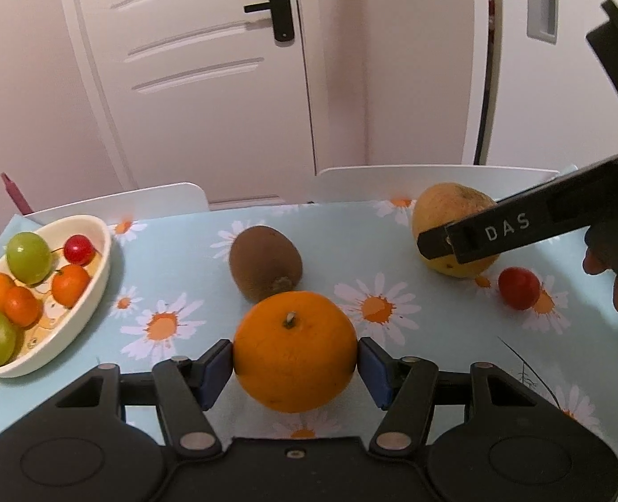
excess range of the spot at (349, 94) relative to the spot at (126, 199) = 0.73 meters
relative depth the spot at (168, 136) wrt the spot at (110, 278) = 0.86 meters
farther item, the spot at (511, 322) vs the spot at (20, 195) = The spot at (20, 195)
viewer distance to the spot at (157, 9) = 0.80 meters
